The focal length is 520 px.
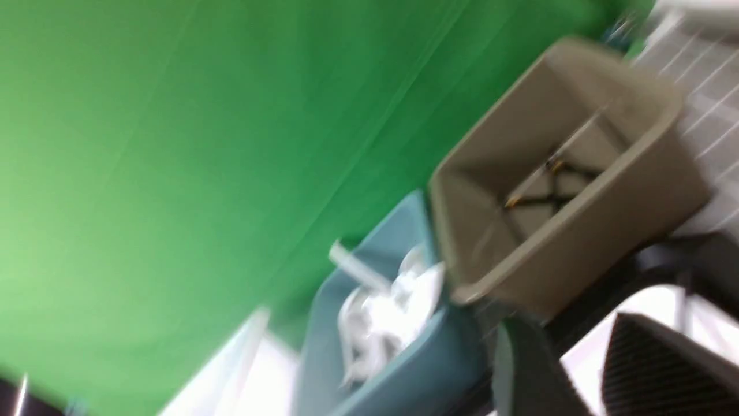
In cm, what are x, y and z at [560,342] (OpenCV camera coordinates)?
(14.6, 10.2, 42.6)

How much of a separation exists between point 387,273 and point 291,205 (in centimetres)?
15.8

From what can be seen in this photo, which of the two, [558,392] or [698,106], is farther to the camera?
[698,106]

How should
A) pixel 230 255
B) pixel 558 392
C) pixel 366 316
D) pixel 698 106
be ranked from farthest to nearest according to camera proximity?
pixel 230 255, pixel 366 316, pixel 698 106, pixel 558 392

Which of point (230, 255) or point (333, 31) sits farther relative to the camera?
point (230, 255)

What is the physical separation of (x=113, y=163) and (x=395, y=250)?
388 mm

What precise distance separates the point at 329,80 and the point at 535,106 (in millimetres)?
246

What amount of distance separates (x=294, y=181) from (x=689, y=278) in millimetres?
476

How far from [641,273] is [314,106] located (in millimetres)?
414

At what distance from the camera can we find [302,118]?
65.3 cm

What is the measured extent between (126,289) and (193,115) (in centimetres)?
30.2

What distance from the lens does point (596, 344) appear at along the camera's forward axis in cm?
36.6

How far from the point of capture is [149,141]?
67.4 centimetres

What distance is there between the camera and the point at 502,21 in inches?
23.45

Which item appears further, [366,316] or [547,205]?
[366,316]

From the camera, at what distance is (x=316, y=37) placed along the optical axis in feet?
2.000

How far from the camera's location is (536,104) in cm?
61.3

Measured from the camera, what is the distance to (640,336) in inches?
3.82

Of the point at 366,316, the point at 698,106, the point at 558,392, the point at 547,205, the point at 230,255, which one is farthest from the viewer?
the point at 230,255

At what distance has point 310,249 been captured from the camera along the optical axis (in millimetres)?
737

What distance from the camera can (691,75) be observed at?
50.7 cm

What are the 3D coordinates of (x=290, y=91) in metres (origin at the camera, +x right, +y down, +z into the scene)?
(-0.109, -0.154, 0.638)

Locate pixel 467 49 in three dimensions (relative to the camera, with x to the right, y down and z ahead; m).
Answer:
(0.102, -0.195, 0.610)
